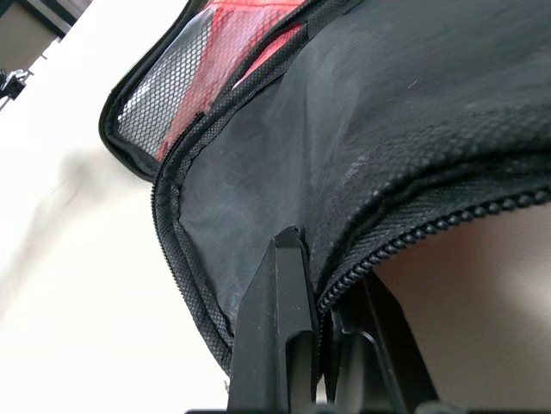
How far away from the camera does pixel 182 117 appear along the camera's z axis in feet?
0.612

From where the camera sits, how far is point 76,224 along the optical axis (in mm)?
214

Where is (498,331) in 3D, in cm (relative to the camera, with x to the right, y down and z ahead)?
(5.6, 3.1, 8.3)

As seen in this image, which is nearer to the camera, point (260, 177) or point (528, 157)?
point (528, 157)

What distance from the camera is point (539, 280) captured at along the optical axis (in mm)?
84

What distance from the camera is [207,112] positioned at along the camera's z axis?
161 mm

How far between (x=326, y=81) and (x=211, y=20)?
0.121 meters

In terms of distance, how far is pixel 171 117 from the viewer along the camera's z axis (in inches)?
7.57

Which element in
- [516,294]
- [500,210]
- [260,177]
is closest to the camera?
[500,210]

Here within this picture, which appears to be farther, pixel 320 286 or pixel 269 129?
pixel 269 129

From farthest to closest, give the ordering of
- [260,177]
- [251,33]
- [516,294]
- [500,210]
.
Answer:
1. [251,33]
2. [260,177]
3. [516,294]
4. [500,210]

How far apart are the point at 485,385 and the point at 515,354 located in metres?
0.010

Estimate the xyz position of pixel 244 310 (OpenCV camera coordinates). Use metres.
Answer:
(-0.005, 0.020, 0.067)

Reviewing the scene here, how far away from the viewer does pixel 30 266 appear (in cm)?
21.8

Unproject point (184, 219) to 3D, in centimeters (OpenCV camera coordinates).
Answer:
(-3.6, 0.5, 14.2)

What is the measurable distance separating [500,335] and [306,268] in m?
0.053

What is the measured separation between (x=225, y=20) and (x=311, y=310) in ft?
0.593

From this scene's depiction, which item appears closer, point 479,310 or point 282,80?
point 479,310

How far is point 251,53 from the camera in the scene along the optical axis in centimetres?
16.3

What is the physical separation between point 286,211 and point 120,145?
0.454ft

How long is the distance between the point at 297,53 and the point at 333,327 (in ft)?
0.396

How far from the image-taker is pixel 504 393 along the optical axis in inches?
3.11

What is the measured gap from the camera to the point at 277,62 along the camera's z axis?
0.150m
